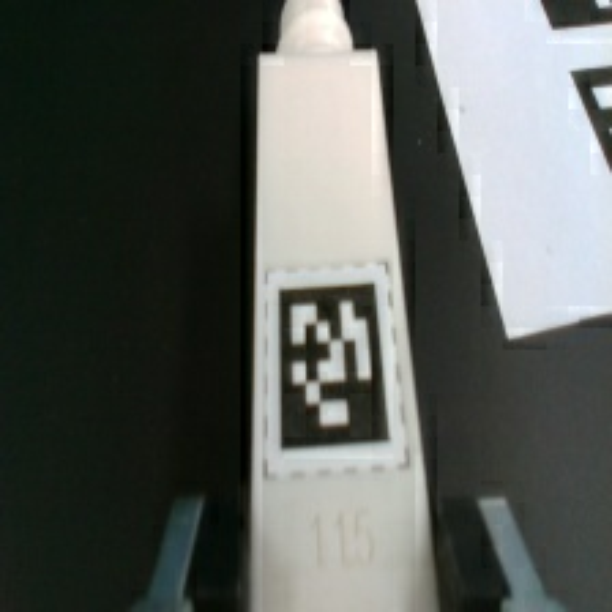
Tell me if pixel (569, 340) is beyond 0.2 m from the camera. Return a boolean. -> false
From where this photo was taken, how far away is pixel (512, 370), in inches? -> I'd say 4.7 in.
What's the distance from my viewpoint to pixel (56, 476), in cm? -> About 10.5 cm.
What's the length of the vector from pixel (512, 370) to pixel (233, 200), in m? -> That's roughly 0.087 m.
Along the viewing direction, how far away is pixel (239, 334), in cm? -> Depth: 12.0 cm.
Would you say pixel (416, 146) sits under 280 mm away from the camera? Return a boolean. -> true
